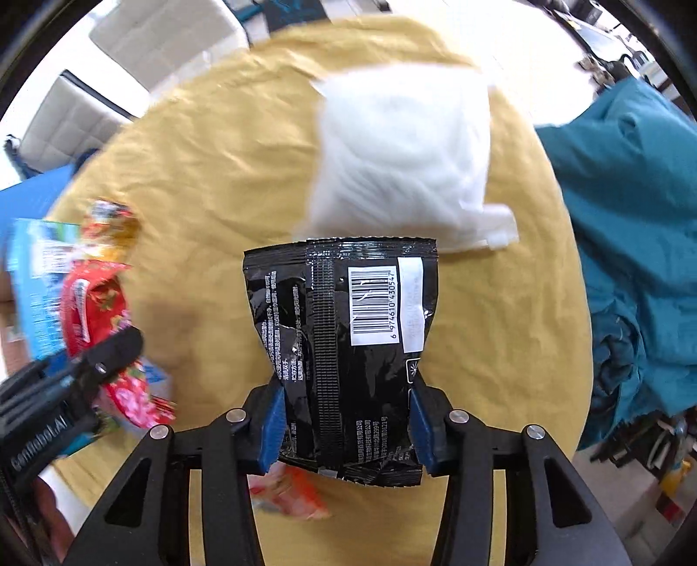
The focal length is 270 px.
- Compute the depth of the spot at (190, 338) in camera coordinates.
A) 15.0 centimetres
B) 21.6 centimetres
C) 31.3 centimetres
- A) 15.0 centimetres
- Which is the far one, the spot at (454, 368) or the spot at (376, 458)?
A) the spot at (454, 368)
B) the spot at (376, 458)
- A) the spot at (454, 368)
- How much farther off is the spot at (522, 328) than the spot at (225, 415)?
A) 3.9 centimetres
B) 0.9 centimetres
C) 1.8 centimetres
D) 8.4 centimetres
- A) 3.9 centimetres
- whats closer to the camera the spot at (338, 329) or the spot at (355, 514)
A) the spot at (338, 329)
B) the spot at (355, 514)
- A) the spot at (338, 329)
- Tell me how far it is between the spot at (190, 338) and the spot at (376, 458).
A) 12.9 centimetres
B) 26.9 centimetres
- A) 12.9 centimetres
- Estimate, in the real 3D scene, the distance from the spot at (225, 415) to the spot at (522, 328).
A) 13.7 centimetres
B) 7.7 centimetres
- A) 13.7 centimetres
